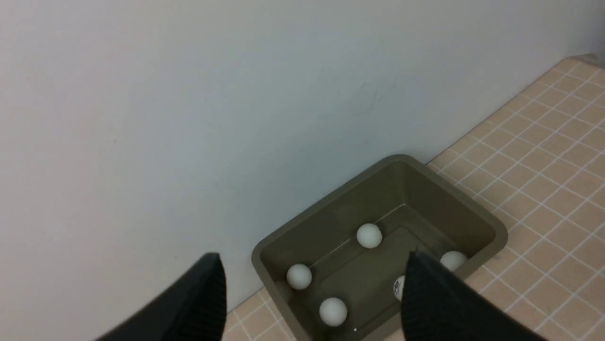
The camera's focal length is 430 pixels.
What does the ball at pixel column 332, row 308 measure across, in cm?
=> Approximately 3.8 cm.
I'd like the distance from the camera to the ball at pixel column 332, row 308. (in cm)
=> I'd estimate 59.9 cm.
